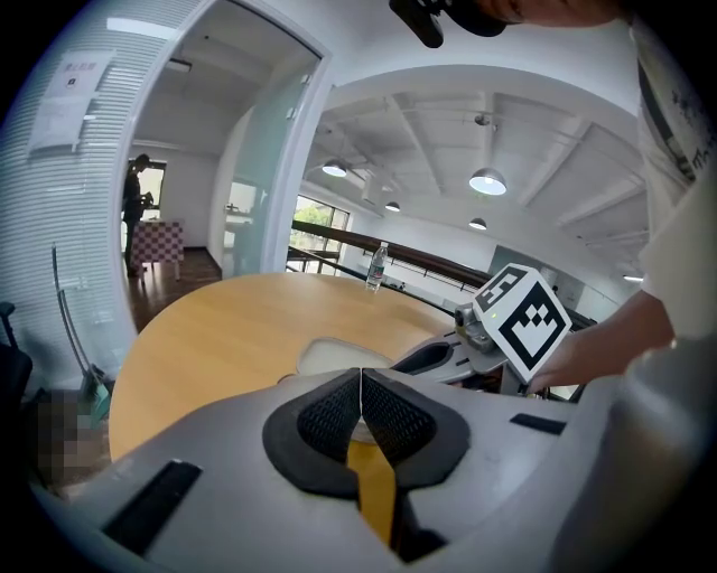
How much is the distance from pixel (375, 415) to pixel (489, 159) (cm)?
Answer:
472.2 cm
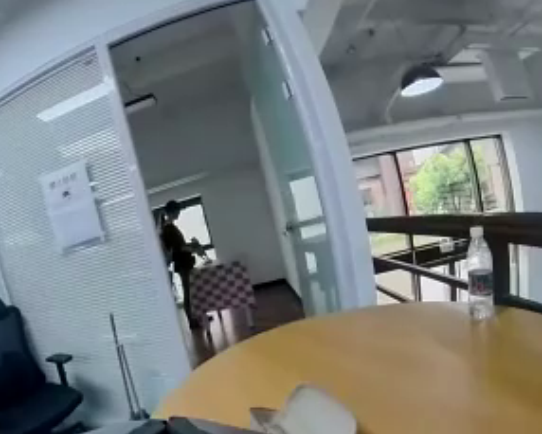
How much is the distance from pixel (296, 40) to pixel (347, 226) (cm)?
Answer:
98.1 cm
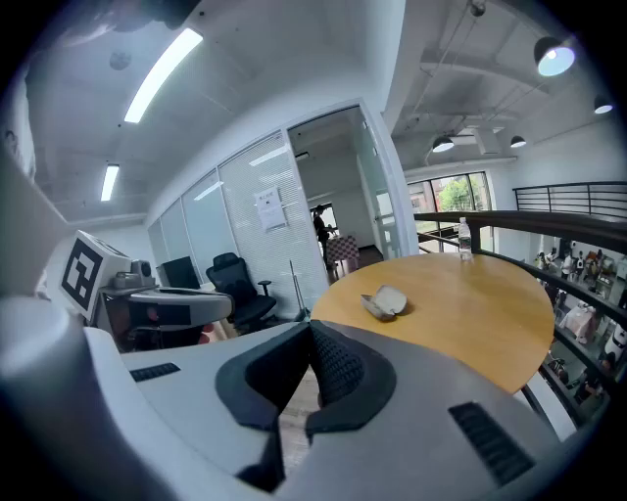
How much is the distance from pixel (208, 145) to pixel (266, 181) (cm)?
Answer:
135.5 cm
